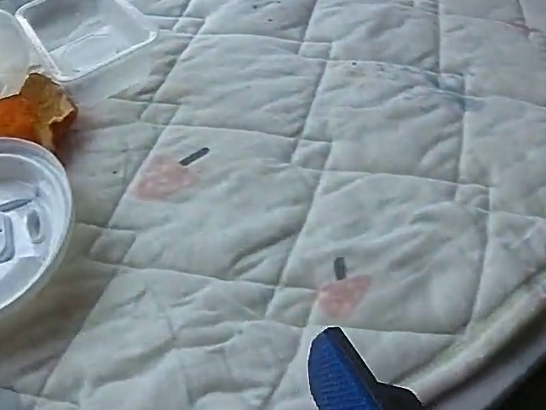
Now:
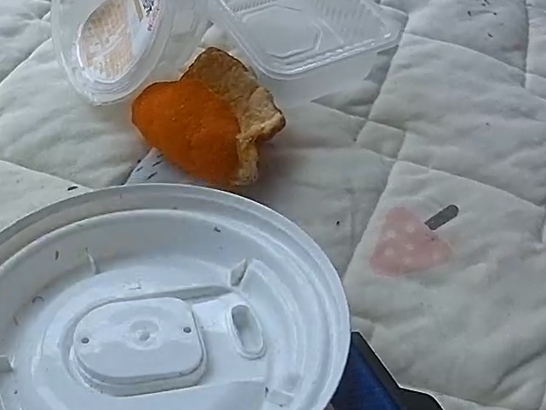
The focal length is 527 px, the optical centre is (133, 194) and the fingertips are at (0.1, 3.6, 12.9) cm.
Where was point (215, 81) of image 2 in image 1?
[35, 94]
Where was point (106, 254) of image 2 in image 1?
out of view
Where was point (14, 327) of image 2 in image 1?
out of view
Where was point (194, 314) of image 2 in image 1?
[7, 219]
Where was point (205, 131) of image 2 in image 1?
[16, 124]
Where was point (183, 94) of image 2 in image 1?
[5, 104]
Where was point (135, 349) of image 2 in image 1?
out of view
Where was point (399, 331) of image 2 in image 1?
[153, 234]
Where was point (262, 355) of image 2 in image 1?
[43, 240]
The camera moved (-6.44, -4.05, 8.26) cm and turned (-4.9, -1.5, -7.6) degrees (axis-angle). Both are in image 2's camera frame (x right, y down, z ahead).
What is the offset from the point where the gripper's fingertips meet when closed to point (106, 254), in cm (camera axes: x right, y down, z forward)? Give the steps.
Match in image 1: out of view, so can't triangulate
Depth ≈ 13.4 cm
Right of the camera = (x - centre x) · depth / focal length = (106 - 133) · 13.4 / 527 = -0.7 cm
Down from the camera = (y - centre y) · depth / focal length = (254 - 194) · 13.4 / 527 = 1.5 cm
From the fingertips = (right, down, depth) - fingertips = (-0.7, 1.5, 13.4) - (0.1, 3.6, 12.9) = (-0.8, -2.1, 0.5) cm
Would closing now pinch that exact spot? no
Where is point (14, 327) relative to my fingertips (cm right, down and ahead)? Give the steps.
Match in image 1: out of view, so can't triangulate
Depth ≈ 12.2 cm
Right of the camera ≈ -2.9 cm
Down from the camera ≈ 3.2 cm
From the fingertips = (right, down, depth) - fingertips = (-2.9, 3.2, 12.2) - (0.1, 3.6, 12.9) = (-3.0, -0.4, -0.7) cm
Would closing now pinch that exact spot? maybe
